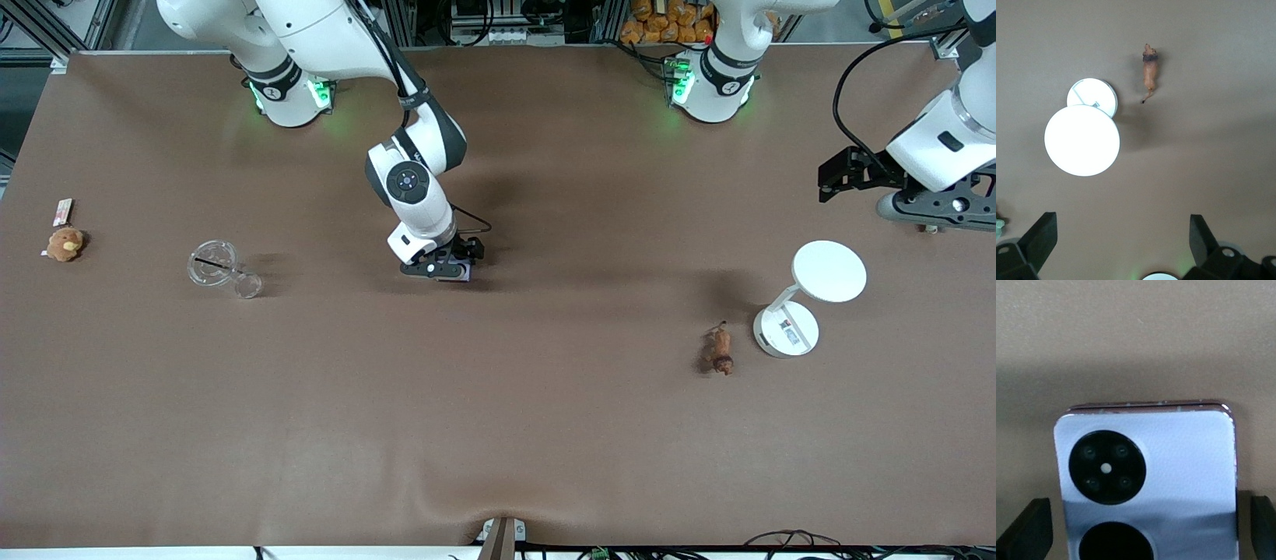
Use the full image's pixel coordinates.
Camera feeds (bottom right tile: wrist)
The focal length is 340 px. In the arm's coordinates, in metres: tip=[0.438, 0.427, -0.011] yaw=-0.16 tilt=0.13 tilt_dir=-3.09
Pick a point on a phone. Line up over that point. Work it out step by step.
Phone: pixel (1147, 466)
Going straight down, the gripper lands at: (1151, 503)
Gap right in the image ~ 0.005 m
Gap up in the image ~ 0.033 m
Image right, in the arm's axes = (cos(yaw), sin(yaw)) = (cos(-0.16), sin(-0.16)) = (0.987, -0.159)
Image up, in the arm's axes = (-sin(yaw), cos(yaw)) = (0.159, 0.987)
Move = gap right * image right + gap up * image up = 0.005 * (0.987, -0.159) + 0.033 * (0.159, 0.987) = (0.010, 0.032) m
Goal = tip + move = (0.438, 0.427) + (0.010, 0.032) = (0.448, 0.459) m
Distance to move = sqrt(0.010**2 + 0.032**2) = 0.034 m
Lined up before moving (within 0.02 m)? 0.034 >= 0.02, so no
